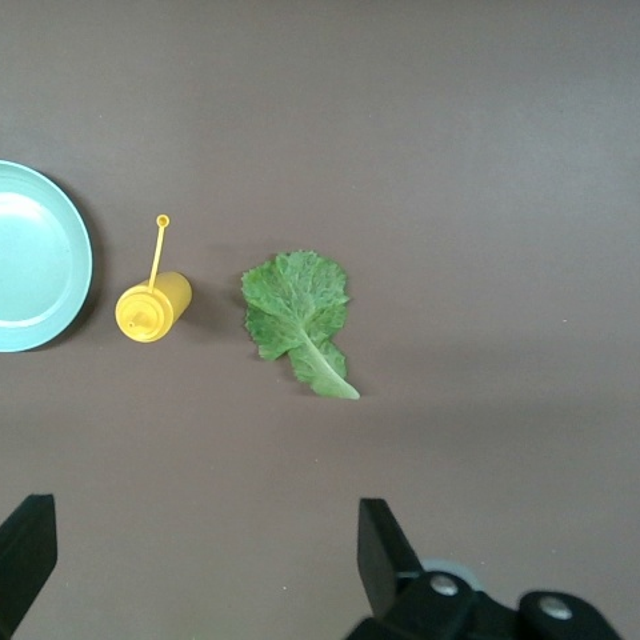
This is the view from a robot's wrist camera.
[request] The green lettuce leaf or the yellow squeeze bottle: which one is nearer the fingertips? Answer in a sentence.
[reply] The yellow squeeze bottle sits closer.
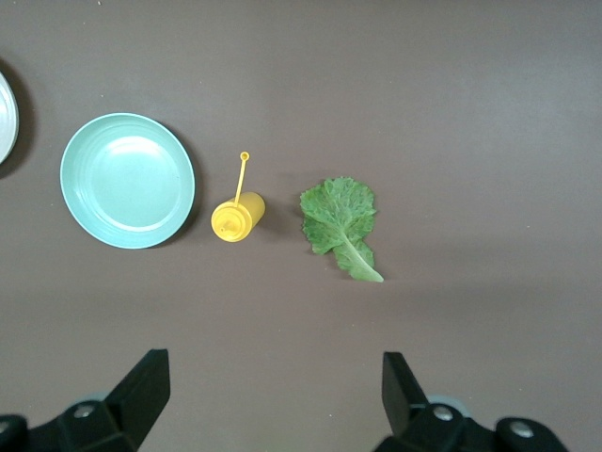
[request] The green lettuce leaf or the yellow squeeze bottle: which one is nearer the fingertips? Answer in a sentence.
[reply] The yellow squeeze bottle sits closer.
